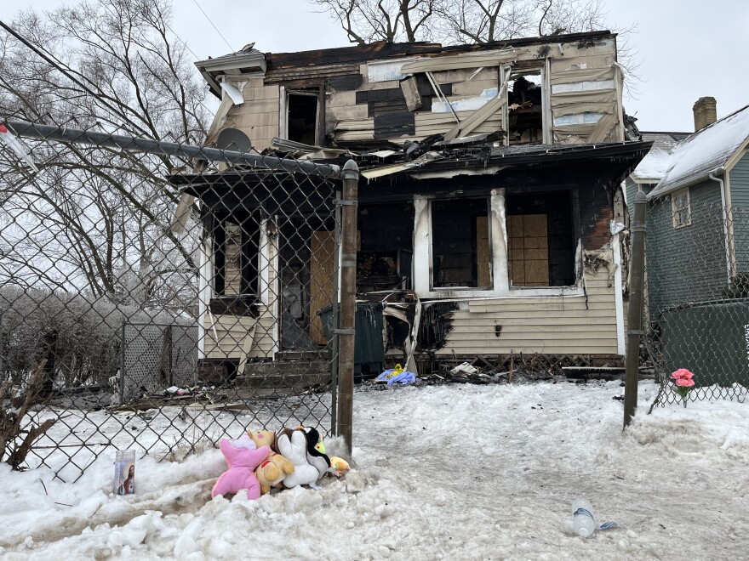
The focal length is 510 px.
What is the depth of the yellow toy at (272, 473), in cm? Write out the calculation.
Endpoints: (260, 492), (293, 465)
True size ≈ 18.9 cm
Size in pixels = √((293 − 260)² + (492 − 465)²) = 43 px
Depth = focal length × true size / size in pixels = 510 × 18.9 / 43 = 224.2 cm
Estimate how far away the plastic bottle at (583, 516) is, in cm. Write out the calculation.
Endpoints: (582, 499), (585, 537)
True size ≈ 16.7 cm
Size in pixels = √((585 − 582)² + (537 − 499)²) = 38 px
Depth = focal length × true size / size in pixels = 510 × 16.7 / 38 = 224.1 cm
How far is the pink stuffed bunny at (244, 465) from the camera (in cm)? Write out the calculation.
Endpoints: (244, 439), (235, 494)
True size ≈ 25.3 cm
Size in pixels = √((244 − 235)² + (494 − 439)²) = 56 px
Depth = focal length × true size / size in pixels = 510 × 25.3 / 56 = 230.4 cm
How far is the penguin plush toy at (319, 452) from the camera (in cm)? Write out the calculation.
Endpoints: (302, 426), (337, 476)
True size ≈ 29.4 cm
Size in pixels = √((337 − 302)² + (476 − 426)²) = 61 px
Depth = focal length × true size / size in pixels = 510 × 29.4 / 61 = 245.8 cm
